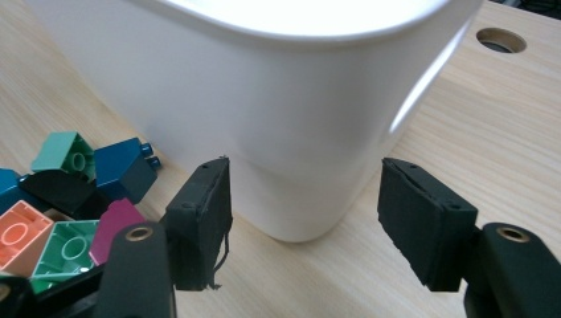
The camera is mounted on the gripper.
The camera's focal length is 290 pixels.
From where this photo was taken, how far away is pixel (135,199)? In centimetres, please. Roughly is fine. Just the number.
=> 20
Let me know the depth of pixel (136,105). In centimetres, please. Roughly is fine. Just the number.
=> 17
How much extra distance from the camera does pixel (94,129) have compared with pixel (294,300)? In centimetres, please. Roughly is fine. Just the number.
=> 8
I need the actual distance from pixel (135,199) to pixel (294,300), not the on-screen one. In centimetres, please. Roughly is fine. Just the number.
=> 12
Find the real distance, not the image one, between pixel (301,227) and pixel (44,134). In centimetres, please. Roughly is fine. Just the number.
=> 23
